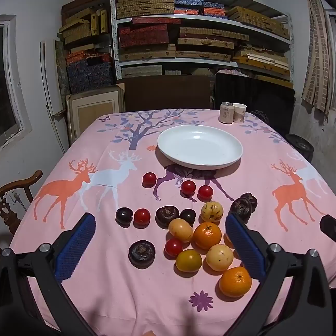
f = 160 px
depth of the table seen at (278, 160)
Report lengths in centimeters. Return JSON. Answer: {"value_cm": 41.2}
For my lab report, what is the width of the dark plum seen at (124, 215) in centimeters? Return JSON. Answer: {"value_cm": 3.1}
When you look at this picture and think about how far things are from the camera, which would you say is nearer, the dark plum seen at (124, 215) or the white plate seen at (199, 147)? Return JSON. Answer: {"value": "dark plum"}
